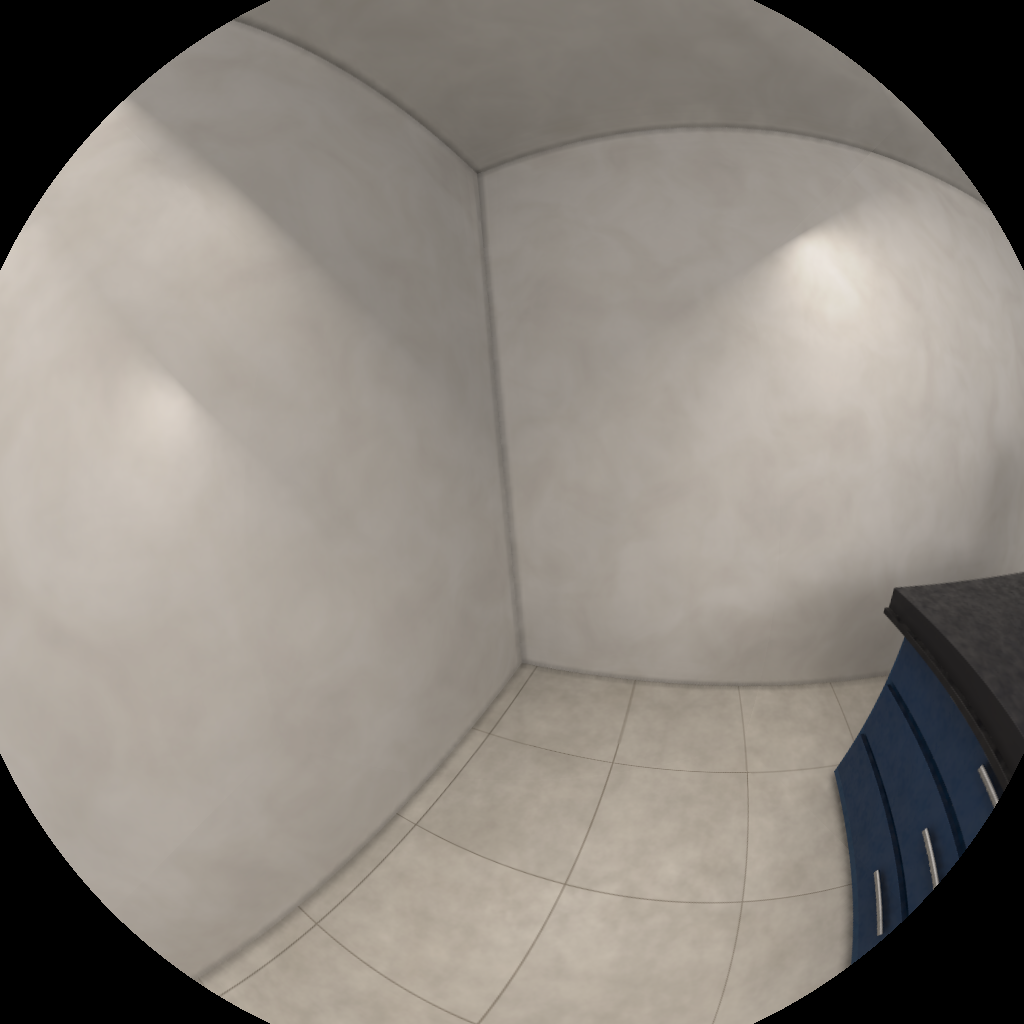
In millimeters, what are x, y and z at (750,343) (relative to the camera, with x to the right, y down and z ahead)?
(1024, -723, 1089)

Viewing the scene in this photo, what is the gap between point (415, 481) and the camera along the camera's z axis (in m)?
1.150

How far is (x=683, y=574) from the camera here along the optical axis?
144.7 centimetres

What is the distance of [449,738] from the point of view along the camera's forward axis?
4.195 feet

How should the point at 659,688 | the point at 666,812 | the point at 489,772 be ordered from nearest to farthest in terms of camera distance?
the point at 666,812
the point at 489,772
the point at 659,688

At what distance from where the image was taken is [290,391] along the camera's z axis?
696 millimetres

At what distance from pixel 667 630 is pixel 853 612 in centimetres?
105.8

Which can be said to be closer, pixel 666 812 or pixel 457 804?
pixel 666 812

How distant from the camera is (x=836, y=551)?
1.071m

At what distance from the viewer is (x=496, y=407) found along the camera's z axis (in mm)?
1666

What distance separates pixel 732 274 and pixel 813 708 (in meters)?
2.114

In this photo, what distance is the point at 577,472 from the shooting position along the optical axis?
5.167 feet

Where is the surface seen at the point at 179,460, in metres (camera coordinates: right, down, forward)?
(-0.678, -0.105, 0.454)

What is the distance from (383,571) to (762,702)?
73.65 inches

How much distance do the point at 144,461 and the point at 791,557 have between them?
7.145ft

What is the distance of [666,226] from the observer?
1085 mm

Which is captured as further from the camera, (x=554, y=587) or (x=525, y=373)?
(x=554, y=587)

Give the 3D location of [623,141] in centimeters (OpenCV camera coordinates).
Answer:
(60.4, -200.8, 98.0)

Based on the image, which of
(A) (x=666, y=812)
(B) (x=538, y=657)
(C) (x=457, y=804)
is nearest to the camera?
(A) (x=666, y=812)

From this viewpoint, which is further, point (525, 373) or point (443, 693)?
point (525, 373)

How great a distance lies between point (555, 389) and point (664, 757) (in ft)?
5.732

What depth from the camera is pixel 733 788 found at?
0.824 meters

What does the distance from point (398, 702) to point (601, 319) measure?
178.0cm
